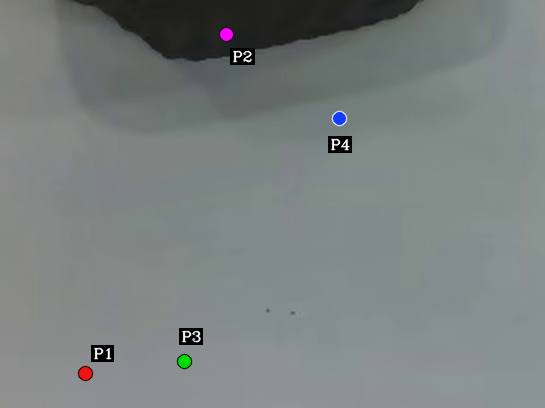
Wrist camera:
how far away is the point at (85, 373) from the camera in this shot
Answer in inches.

17.7 in

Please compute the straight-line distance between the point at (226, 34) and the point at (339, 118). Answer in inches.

2.4 in

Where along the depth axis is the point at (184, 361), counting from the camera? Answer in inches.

17.8 in

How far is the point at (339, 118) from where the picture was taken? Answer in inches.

19.8 in

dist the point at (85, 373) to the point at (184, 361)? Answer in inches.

1.5 in

